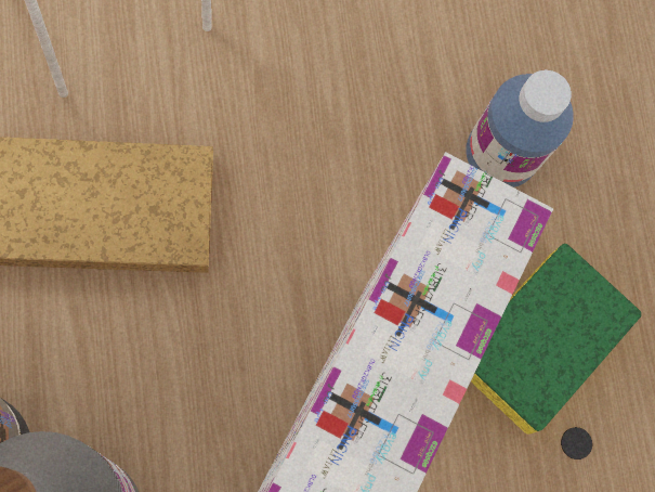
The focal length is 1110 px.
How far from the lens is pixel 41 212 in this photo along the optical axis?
0.742 meters

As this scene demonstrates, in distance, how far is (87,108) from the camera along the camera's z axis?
2.578 ft

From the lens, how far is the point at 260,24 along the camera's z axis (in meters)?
0.814

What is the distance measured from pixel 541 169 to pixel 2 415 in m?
0.410

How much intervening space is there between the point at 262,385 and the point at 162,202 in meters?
0.140

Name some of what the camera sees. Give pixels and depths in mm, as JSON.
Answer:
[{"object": "box", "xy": [398, 369], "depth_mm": 480}, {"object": "sponge", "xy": [552, 338], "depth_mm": 744}, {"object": "bottle", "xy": [521, 127], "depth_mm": 714}, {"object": "coin", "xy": [576, 443], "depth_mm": 758}]

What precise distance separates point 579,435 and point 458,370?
0.309 m

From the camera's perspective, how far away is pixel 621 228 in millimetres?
802

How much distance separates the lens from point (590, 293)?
755 mm

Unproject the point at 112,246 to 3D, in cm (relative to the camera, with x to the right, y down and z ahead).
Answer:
(-14.3, 0.0, 74.1)

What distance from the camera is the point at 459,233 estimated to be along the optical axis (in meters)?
0.498

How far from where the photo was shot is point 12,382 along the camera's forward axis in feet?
2.410

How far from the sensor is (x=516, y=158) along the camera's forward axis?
74.0cm

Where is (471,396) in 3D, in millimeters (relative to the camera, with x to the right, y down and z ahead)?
(98, 102, 761)

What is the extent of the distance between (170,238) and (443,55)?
0.808 ft
